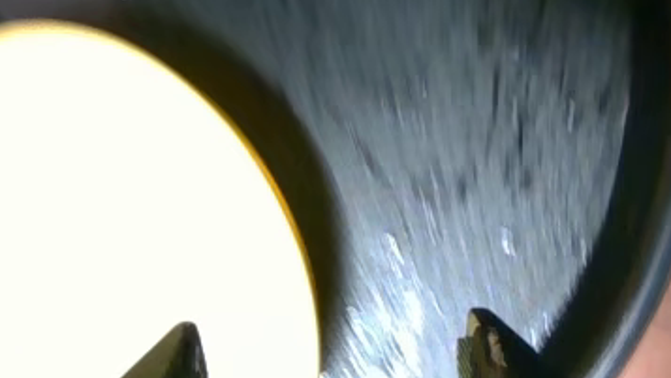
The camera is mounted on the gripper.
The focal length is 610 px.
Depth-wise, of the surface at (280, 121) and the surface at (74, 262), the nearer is the surface at (280, 121).
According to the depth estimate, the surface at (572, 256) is 17.4 centimeters from the camera.
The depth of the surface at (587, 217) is 17.0 centimeters.
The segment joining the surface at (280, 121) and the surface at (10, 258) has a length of 13.6 centimeters.
